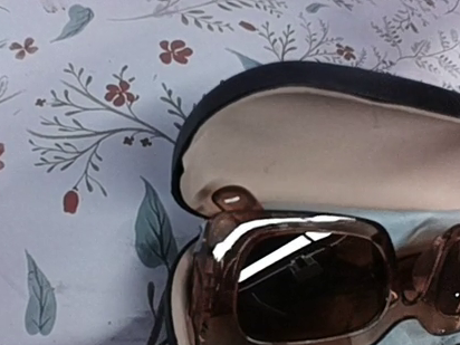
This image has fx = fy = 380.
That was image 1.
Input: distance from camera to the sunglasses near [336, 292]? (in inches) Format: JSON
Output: {"answer_in": 4.2}
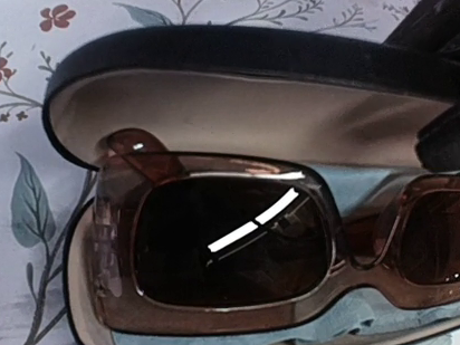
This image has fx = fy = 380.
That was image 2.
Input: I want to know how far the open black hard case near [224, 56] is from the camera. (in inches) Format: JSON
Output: {"answer_in": 2.3}
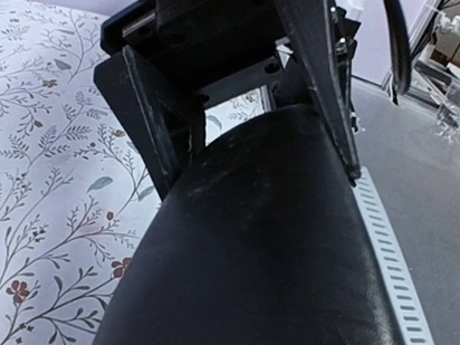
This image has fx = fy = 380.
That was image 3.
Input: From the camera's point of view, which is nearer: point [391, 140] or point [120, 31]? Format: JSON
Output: {"answer": "point [120, 31]"}
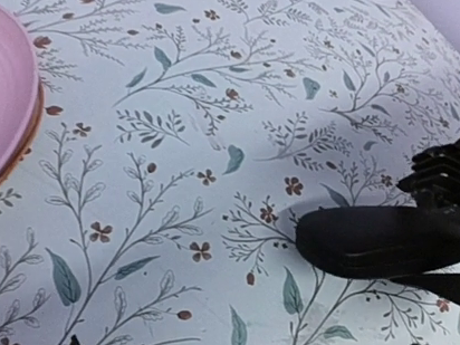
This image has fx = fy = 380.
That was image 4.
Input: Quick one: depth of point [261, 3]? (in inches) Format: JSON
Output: {"answer_in": 16.3}
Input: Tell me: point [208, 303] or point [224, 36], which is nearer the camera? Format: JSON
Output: {"answer": "point [208, 303]"}
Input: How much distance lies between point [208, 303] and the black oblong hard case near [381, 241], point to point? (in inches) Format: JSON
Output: {"answer_in": 4.5}
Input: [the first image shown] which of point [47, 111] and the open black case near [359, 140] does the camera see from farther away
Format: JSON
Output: {"answer": "point [47, 111]"}
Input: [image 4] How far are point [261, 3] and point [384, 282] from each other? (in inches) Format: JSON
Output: {"answer_in": 12.9}
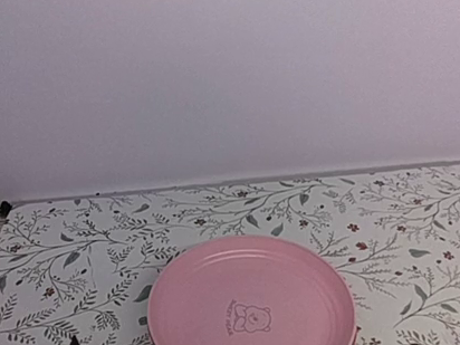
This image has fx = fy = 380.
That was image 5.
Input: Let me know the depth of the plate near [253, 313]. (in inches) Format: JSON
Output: {"answer_in": 14.2}
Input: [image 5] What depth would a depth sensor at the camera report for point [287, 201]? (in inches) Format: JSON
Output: {"answer_in": 22.3}
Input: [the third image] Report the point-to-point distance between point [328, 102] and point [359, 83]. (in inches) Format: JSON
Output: {"answer_in": 25.4}
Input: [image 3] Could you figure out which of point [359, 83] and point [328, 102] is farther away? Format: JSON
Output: {"answer": "point [359, 83]"}
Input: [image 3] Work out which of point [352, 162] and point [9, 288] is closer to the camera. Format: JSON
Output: {"answer": "point [352, 162]"}
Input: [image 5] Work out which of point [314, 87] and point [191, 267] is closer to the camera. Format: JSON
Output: {"answer": "point [191, 267]"}
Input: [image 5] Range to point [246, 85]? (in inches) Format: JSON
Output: {"answer_in": 22.1}
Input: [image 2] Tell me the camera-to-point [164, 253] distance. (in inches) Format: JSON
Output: {"answer_in": 3.4}
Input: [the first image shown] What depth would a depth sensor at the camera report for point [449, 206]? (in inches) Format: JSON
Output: {"answer_in": 5.1}
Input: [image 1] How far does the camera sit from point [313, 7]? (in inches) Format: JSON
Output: {"answer_in": 8.8}
